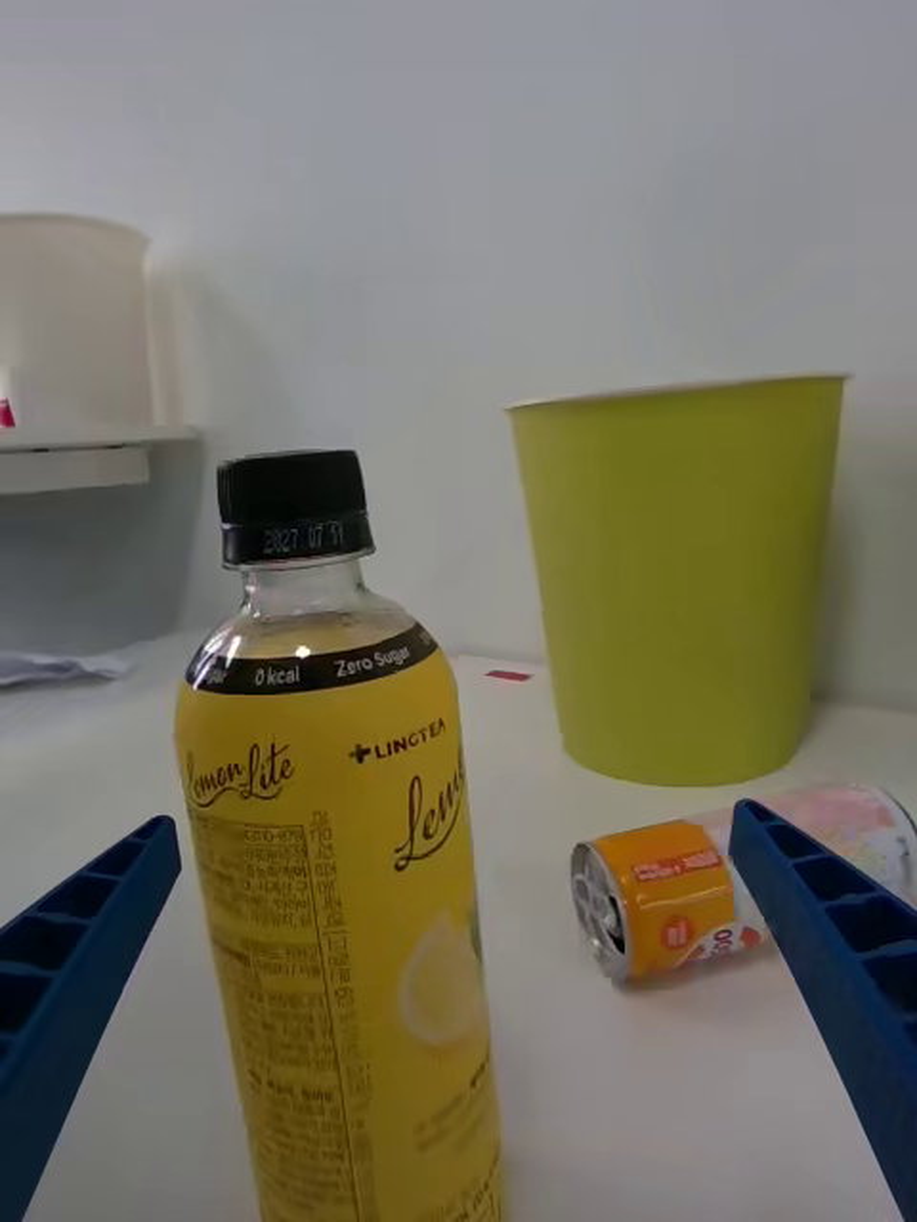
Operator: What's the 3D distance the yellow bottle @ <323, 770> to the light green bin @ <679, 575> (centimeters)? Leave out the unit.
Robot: 31.0
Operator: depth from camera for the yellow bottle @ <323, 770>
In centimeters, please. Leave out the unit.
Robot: 14.3
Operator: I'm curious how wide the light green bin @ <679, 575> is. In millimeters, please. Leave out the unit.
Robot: 162
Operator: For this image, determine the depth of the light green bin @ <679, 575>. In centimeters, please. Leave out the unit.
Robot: 41.1
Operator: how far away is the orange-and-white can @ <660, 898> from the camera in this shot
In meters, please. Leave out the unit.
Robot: 0.268
